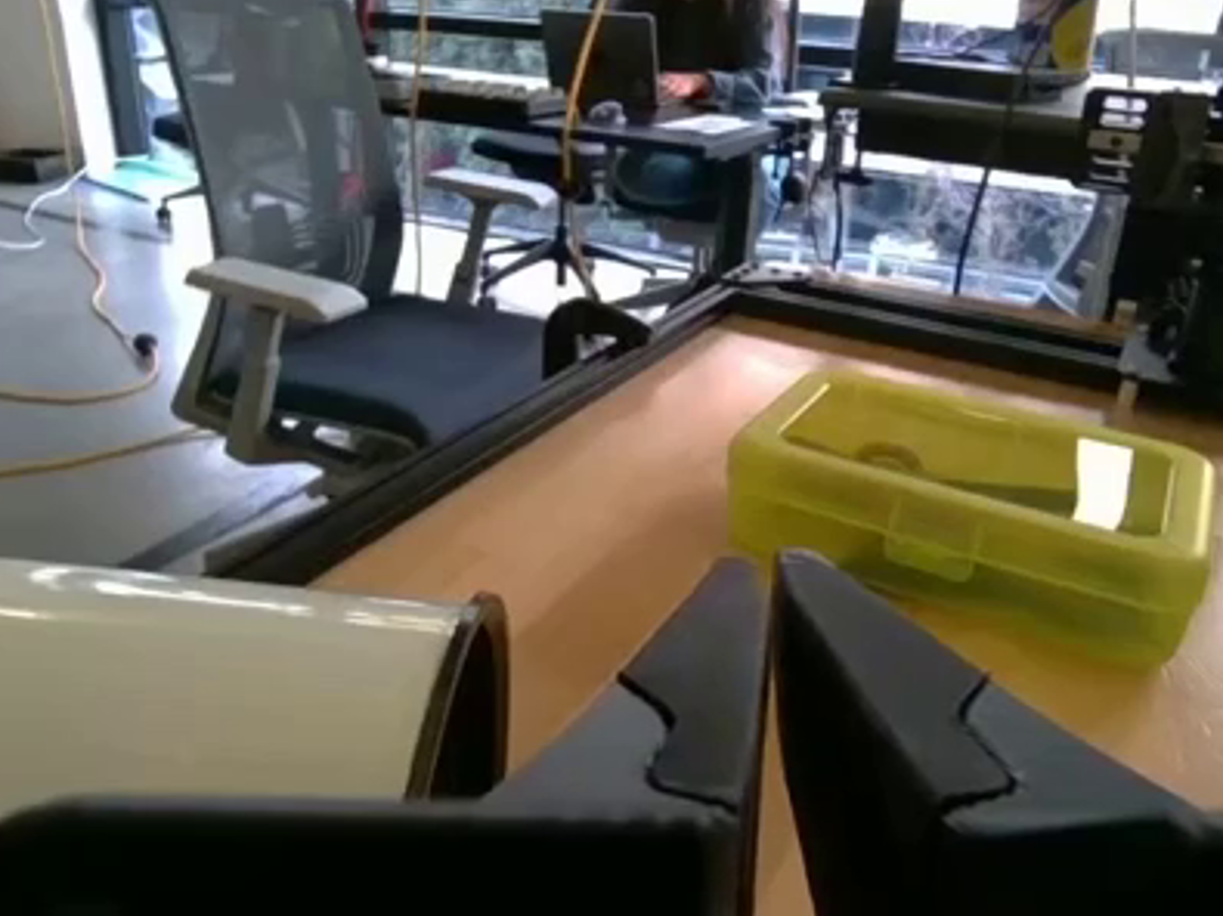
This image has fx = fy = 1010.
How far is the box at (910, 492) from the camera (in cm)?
42.3
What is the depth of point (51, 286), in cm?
350.5
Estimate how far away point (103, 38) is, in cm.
447.8
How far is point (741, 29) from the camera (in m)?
2.559
